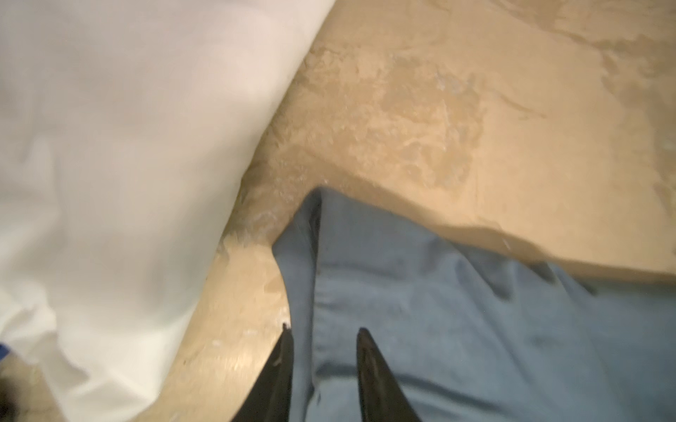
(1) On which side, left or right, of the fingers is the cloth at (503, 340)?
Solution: right
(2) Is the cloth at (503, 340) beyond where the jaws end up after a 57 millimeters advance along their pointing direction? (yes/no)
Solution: no
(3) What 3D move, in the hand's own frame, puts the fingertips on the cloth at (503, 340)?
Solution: 118 millimeters right, 56 millimeters down and 38 millimeters forward
